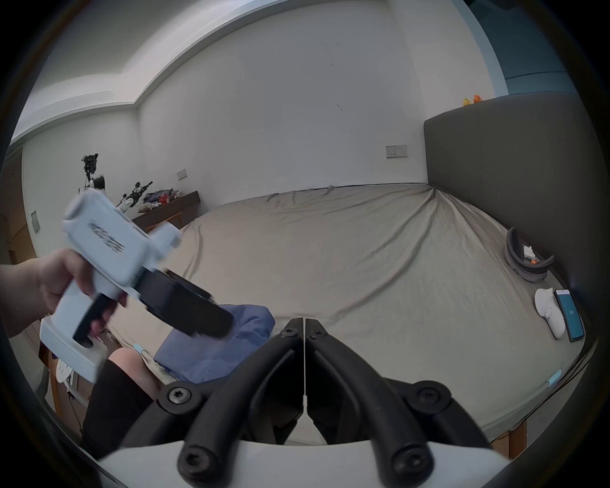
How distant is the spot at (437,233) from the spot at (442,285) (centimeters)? about 25cm
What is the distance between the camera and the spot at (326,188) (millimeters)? about 1385mm
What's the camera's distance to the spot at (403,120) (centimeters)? about 101cm
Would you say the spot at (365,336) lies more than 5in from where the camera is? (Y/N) Y
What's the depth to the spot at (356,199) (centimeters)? about 97cm
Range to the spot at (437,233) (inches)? about 19in
